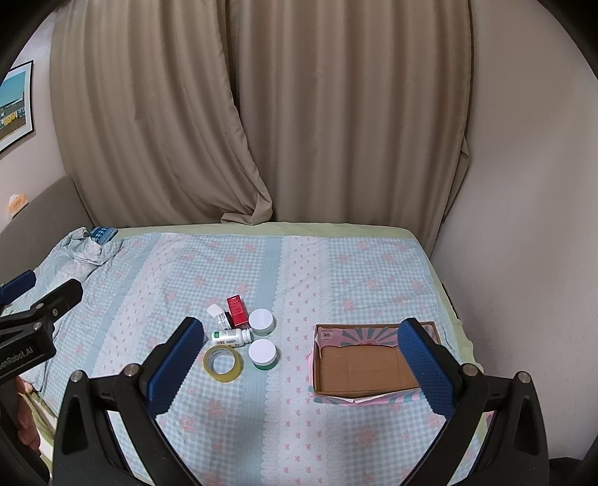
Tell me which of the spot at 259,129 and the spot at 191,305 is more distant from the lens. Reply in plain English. The spot at 259,129 is further.
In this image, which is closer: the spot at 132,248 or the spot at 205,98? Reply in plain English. That would be the spot at 205,98.
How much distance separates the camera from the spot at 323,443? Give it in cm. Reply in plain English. Somewhere near 37 cm.
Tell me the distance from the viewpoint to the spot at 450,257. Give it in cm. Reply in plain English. The spot at 450,257 sits about 88 cm away.
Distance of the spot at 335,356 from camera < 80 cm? yes
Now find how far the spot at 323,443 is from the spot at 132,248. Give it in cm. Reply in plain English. I get 104 cm.
